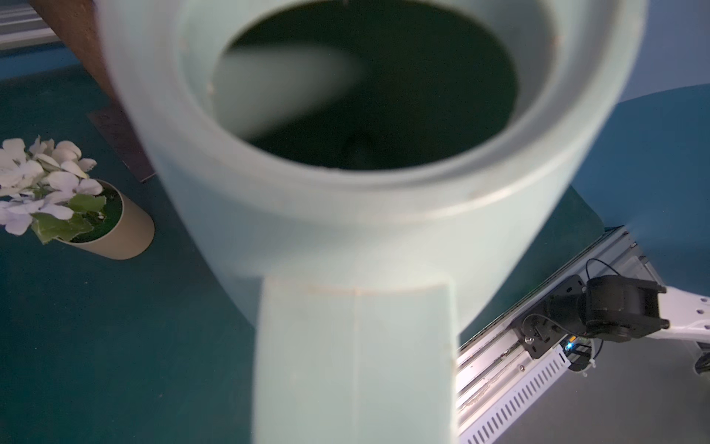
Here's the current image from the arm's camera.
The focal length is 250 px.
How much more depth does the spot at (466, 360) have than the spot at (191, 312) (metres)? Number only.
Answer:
0.064
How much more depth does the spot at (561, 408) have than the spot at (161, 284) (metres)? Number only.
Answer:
0.077
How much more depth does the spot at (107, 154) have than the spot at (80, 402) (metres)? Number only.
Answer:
0.077
